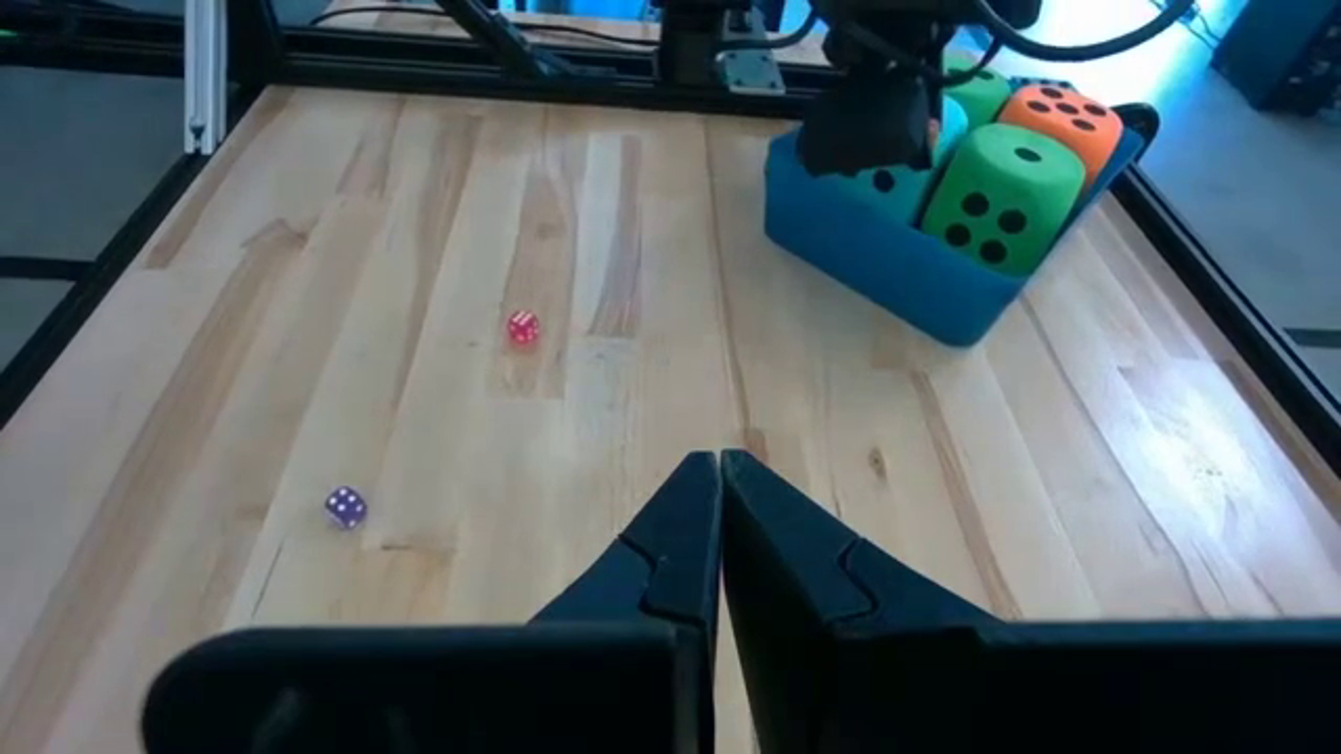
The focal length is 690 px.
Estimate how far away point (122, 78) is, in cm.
56.4
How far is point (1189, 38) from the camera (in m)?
3.372
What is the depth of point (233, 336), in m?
0.386
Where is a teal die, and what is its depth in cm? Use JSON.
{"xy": [891, 187], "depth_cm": 47.8}
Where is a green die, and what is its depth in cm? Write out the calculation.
Position in the image: (1002, 200)
Endpoints: (950, 165), (1063, 225)
Span in the image = sqrt((1063 - 950)^2 + (225 - 165)^2) = 128 px
Real span ≈ 7.9 cm
Distance = focal length * real span / span in the image = 690 * 7.9 / 128 = 42.6 cm
